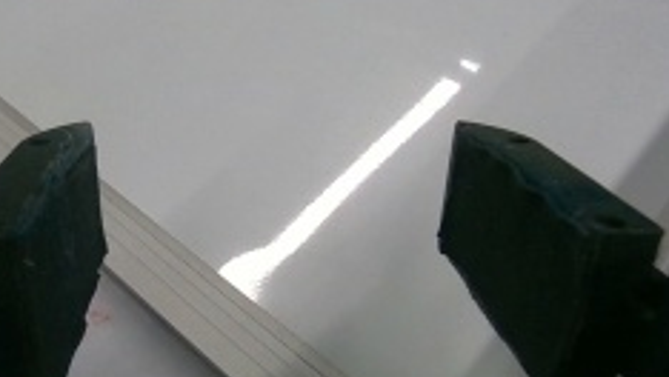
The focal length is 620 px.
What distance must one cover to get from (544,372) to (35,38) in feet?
0.633

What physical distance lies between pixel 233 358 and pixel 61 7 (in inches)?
5.99

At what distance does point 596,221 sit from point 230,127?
0.391ft

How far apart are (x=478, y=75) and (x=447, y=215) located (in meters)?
0.087

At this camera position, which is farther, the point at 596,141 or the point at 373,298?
the point at 596,141

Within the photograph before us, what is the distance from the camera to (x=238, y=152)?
0.574ft

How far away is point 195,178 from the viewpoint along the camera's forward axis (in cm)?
17.0

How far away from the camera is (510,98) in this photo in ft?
0.597

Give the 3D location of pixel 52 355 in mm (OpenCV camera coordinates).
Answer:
(-38, 23, 78)

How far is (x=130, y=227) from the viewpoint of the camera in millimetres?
154

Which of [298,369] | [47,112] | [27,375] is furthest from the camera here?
[47,112]

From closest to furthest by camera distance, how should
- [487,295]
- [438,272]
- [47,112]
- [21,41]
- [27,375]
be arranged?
[27,375] → [487,295] → [438,272] → [47,112] → [21,41]

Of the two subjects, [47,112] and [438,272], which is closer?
[438,272]

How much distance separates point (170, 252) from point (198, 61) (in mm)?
74

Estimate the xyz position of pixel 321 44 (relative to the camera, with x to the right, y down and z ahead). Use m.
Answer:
(-0.005, -0.045, 0.198)

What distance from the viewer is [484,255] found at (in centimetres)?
10.1

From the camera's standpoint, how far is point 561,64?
0.188m

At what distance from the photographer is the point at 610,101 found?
7.05 inches

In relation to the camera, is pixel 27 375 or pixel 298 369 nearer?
pixel 27 375

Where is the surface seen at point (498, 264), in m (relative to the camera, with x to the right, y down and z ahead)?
(0.024, 0.011, 0.098)

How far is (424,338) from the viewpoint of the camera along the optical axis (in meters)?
0.144

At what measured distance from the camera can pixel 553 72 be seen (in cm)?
18.6

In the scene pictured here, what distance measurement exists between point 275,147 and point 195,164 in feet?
0.076
